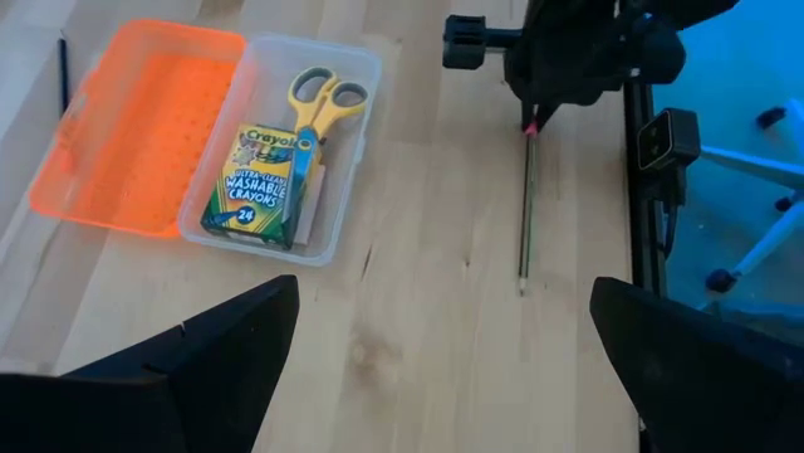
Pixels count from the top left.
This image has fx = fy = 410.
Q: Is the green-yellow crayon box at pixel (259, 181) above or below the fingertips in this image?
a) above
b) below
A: a
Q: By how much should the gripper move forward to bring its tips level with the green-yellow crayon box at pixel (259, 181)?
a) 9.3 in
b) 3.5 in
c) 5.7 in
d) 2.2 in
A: a
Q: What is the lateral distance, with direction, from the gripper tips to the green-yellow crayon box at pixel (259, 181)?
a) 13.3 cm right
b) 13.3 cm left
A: b
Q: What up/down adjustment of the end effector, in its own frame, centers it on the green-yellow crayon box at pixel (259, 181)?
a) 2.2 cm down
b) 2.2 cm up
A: a
